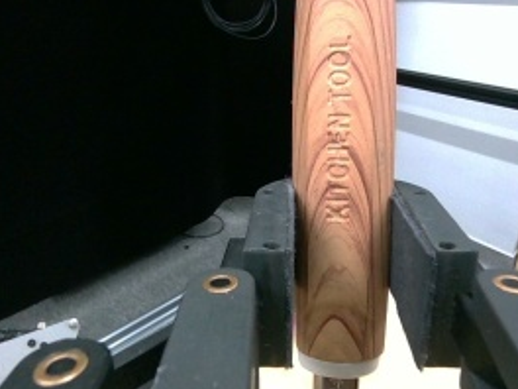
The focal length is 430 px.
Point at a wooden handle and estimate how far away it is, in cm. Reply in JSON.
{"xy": [346, 65], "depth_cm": 9.3}
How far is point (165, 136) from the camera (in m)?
1.414
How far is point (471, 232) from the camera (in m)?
1.553
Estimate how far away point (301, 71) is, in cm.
9.7
